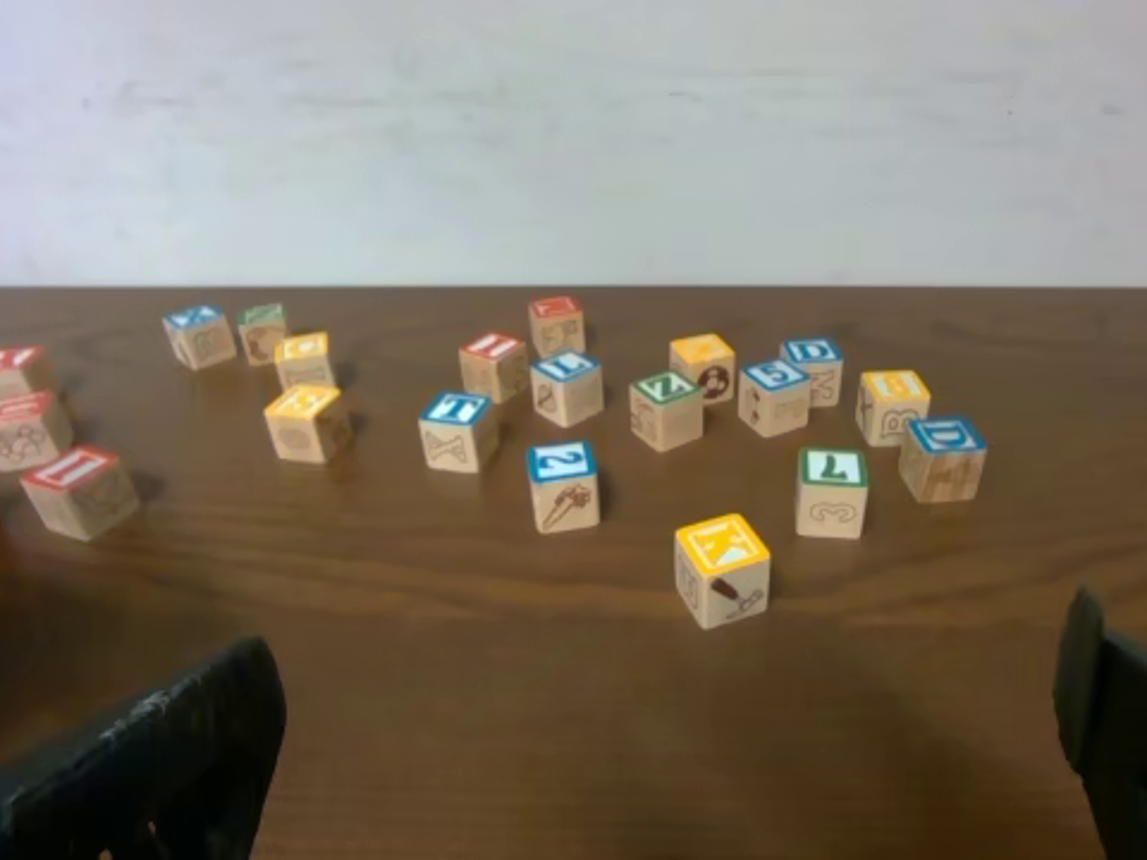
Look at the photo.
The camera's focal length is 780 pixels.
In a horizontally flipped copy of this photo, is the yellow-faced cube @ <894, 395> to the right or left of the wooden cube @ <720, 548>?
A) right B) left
B

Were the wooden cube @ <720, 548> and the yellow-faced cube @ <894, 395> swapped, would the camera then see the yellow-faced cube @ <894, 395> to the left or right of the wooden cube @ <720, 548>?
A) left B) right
A

